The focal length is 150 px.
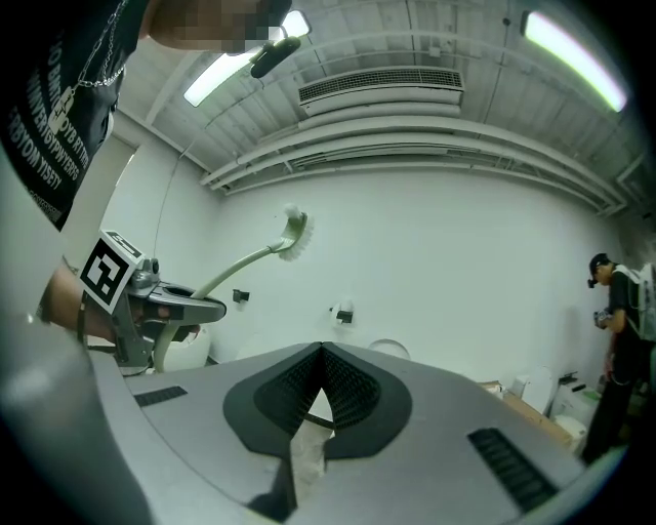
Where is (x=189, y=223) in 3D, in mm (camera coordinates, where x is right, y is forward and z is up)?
(-2051, 1852, 680)

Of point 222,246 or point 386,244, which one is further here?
point 222,246

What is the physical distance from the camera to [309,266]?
1.498 m

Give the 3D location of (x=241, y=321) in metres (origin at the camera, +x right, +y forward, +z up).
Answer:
(-0.975, 1.636, -0.631)

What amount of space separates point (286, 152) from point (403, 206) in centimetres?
139.3

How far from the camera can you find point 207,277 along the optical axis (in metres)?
2.038

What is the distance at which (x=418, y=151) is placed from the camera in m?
1.230

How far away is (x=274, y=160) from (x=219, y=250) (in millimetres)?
1495

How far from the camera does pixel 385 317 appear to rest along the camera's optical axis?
116.6 cm

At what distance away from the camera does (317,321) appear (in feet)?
4.419

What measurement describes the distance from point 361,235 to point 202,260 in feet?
7.950

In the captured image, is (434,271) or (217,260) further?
(217,260)

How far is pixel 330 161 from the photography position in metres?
1.642

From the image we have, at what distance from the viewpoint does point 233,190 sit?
2.214 meters

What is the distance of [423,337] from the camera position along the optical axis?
1.026 meters

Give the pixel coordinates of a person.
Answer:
[617, 307]

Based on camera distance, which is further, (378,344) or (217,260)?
(217,260)

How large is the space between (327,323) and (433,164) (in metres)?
1.874
